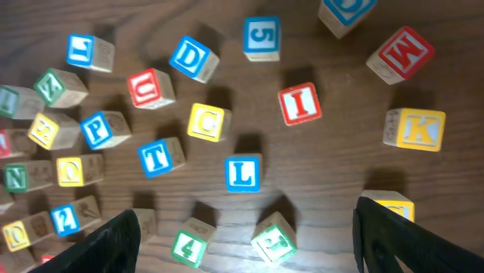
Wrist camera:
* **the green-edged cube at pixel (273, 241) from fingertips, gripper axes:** right 29 mm, down 101 mm and forward 84 mm
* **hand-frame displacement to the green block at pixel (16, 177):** left 245 mm, down 81 mm and forward 149 mm
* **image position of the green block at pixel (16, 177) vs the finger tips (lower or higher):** higher
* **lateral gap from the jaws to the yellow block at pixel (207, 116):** left 29 mm
